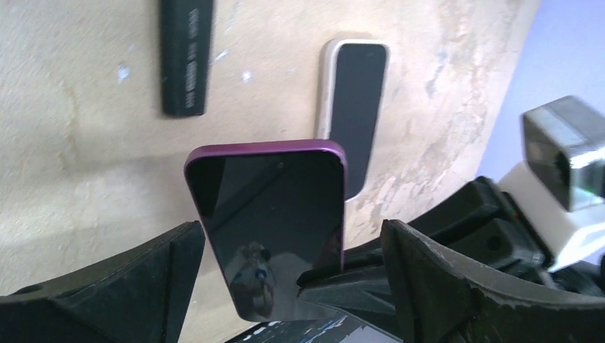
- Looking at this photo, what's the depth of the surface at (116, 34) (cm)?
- Roughly 14.6 cm.
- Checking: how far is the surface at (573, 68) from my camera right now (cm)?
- Maybe 57.1 cm.
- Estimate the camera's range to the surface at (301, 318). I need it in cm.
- Maybe 21.2 cm.
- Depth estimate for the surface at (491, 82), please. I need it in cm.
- I'd estimate 53.9 cm.
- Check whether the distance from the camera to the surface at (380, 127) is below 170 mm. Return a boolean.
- false
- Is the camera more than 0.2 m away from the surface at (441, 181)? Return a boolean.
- true
